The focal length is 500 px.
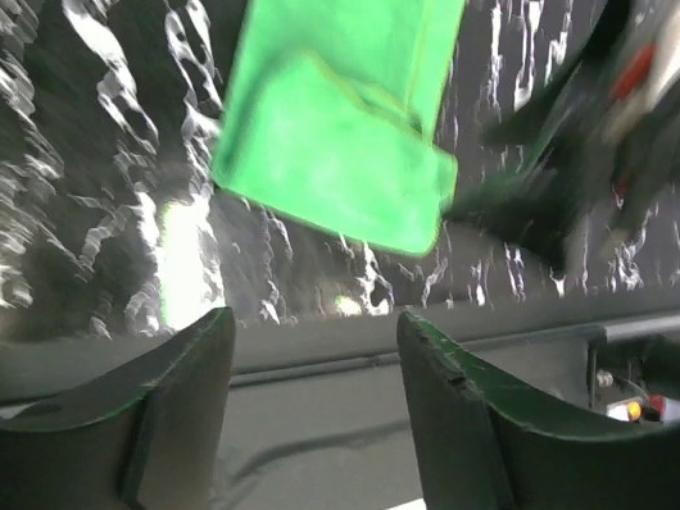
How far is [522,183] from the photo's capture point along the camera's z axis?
212 millimetres

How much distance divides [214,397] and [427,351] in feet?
0.18

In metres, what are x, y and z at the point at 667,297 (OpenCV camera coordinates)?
(0.383, 0.050, 0.592)

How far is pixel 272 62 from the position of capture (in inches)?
13.04

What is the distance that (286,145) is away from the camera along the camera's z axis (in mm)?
317

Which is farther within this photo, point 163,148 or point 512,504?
point 163,148

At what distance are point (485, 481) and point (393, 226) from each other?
0.29m

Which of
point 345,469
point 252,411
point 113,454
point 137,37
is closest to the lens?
point 113,454

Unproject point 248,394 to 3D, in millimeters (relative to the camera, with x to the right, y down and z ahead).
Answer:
(-63, 95, 337)

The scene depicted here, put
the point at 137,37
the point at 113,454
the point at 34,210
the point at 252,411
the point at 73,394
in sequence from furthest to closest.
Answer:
the point at 252,411
the point at 137,37
the point at 34,210
the point at 73,394
the point at 113,454

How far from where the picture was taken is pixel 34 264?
0.891 ft

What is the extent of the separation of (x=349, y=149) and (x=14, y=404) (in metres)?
0.26

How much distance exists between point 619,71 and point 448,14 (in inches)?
9.47

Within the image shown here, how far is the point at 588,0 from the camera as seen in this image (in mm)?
485

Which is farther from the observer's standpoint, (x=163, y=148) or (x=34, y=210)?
(x=163, y=148)

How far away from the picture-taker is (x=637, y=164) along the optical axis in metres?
0.19

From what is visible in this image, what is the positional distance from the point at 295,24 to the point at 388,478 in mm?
345

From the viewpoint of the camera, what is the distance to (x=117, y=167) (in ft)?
0.95

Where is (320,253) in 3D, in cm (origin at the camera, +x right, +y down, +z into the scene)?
(-1.4, -0.1, 35.9)

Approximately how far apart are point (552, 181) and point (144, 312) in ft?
0.78

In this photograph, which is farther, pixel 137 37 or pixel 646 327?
pixel 646 327

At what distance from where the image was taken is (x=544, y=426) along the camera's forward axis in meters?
0.07

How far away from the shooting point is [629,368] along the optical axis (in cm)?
52.6
